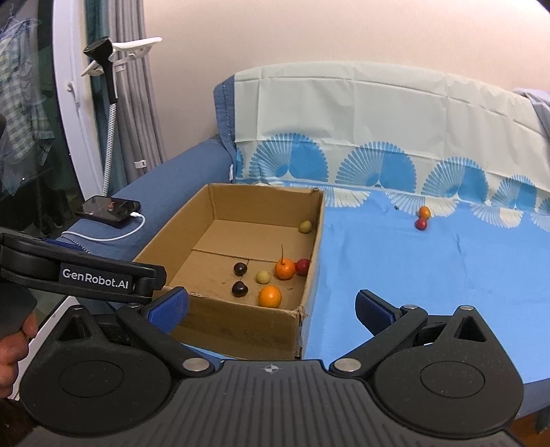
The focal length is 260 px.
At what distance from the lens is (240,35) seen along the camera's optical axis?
78.7cm

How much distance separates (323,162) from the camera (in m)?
0.80

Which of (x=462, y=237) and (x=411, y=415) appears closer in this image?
(x=411, y=415)

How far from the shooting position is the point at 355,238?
0.60 metres

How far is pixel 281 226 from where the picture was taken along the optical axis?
620 mm

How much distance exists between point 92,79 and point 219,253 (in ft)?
3.04

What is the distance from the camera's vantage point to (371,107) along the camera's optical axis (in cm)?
69.6

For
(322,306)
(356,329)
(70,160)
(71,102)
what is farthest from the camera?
(70,160)

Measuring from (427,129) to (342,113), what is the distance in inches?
11.25

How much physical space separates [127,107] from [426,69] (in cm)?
105.2

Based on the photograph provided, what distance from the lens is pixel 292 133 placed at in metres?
0.79

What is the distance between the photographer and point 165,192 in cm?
56.1

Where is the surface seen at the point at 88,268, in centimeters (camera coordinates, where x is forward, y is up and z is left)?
(10.4, -1.9, 9.2)

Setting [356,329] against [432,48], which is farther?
[432,48]

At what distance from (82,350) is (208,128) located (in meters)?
1.14

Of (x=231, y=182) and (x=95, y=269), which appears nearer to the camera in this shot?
(x=95, y=269)

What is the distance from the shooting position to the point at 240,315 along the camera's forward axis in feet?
1.01

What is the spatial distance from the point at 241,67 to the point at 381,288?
3.017 ft

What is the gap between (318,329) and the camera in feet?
1.32

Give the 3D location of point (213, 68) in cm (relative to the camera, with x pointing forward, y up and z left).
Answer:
(89.3, 66.4, 24.2)

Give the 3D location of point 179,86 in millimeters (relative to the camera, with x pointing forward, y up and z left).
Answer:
(970, 641, 416)

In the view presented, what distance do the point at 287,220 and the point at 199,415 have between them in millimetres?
575

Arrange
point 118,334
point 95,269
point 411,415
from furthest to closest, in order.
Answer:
point 95,269 > point 118,334 > point 411,415
